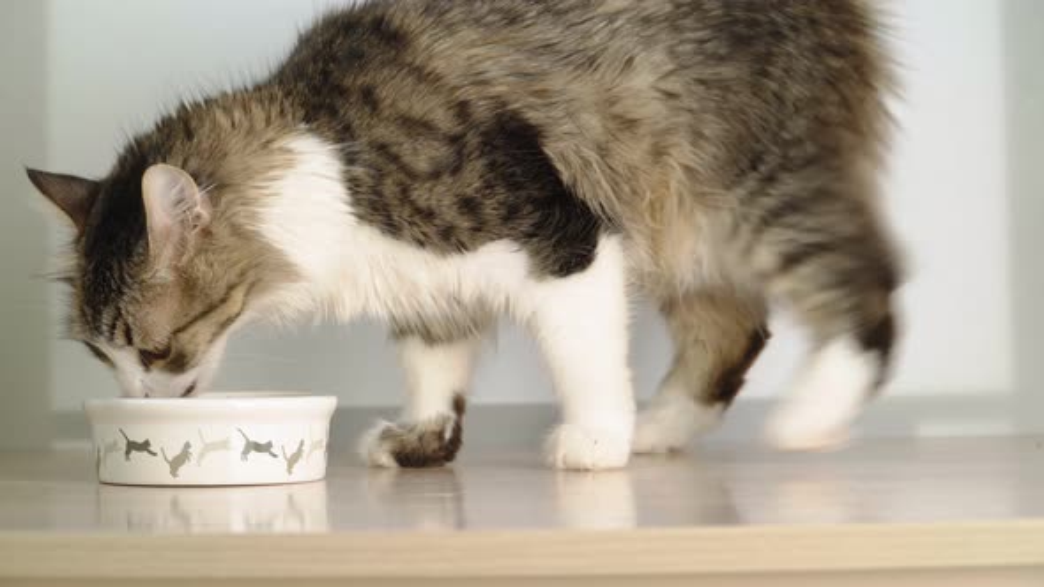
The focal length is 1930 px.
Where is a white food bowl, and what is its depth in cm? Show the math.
Pixel: (211, 439)
Endpoints: (94, 441), (328, 435)
Size in the image = sqrt((328 - 94)^2 + (441 - 435)^2) = 234 px
Physical size ≈ 11.9 cm
Distance = focal length * physical size / size in the image = 1930 * 11.9 / 234 = 98.1 cm
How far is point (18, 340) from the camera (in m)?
1.31
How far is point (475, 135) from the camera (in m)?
1.07
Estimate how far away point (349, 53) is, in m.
1.11
